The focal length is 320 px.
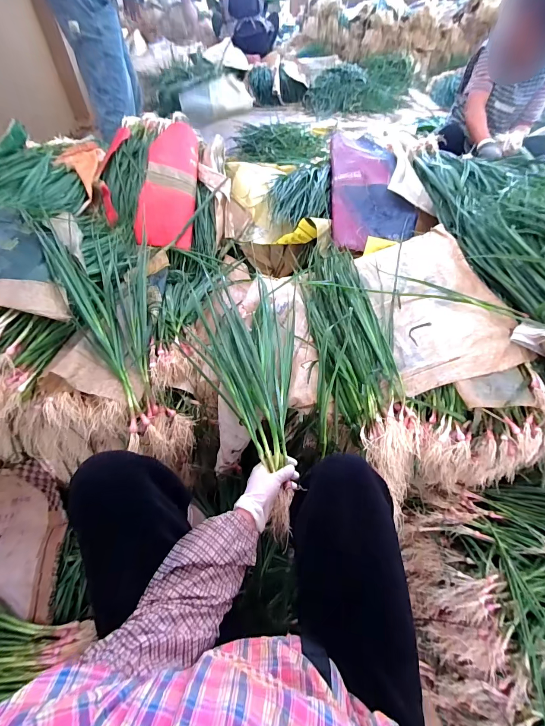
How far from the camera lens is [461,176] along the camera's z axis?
41.06 inches

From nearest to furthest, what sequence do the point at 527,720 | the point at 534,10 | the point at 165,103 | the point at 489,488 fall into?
the point at 527,720
the point at 489,488
the point at 534,10
the point at 165,103

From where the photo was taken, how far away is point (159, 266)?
93.4 cm

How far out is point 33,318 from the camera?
26.50 inches

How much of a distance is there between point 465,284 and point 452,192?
1.301ft

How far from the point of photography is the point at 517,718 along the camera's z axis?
576 millimetres

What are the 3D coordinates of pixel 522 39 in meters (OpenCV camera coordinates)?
(1.019, -1.320, 1.314)

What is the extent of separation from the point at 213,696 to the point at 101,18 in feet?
6.806

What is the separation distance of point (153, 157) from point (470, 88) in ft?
5.117

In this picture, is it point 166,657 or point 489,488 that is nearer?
point 166,657

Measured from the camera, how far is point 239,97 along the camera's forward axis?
2.106m

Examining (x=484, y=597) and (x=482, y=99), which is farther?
(x=482, y=99)

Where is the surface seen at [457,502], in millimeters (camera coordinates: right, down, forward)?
(449, 337, 781)

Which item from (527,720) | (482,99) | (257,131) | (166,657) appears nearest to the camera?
(166,657)

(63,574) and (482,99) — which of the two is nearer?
(63,574)

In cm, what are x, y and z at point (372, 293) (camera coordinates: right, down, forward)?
(27.0, -18.7, 87.1)

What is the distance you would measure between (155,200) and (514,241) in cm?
96.3

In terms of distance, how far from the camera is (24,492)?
789 millimetres

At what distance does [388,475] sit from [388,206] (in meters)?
0.867

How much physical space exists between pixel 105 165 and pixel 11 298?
61.6 centimetres

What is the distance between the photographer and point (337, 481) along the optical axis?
523 mm

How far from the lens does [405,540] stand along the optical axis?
78.9 cm

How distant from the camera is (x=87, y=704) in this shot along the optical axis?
0.724ft
